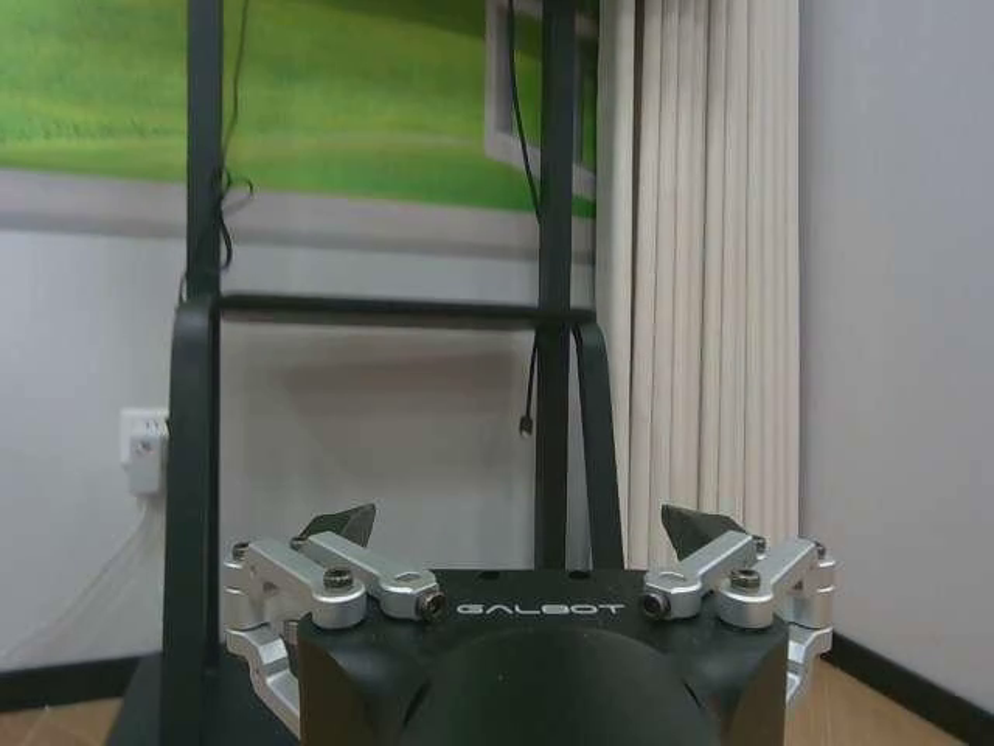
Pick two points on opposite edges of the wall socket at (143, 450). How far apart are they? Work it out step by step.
Actual size: about 13.1 cm
Opposite edges: (143, 407), (143, 496)
Apparent size = 496 - 407 = 89 px
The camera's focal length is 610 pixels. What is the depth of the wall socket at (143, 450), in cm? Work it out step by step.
Distance from the camera = focal length * actual size / apparent size = 610 * 13.1 / 89 = 89.8 cm
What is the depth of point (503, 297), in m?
1.065
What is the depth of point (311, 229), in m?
0.972
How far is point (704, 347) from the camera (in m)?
1.028
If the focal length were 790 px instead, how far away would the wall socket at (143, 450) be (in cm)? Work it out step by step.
Distance from the camera = focal length * actual size / apparent size = 790 * 13.1 / 89 = 116.3 cm
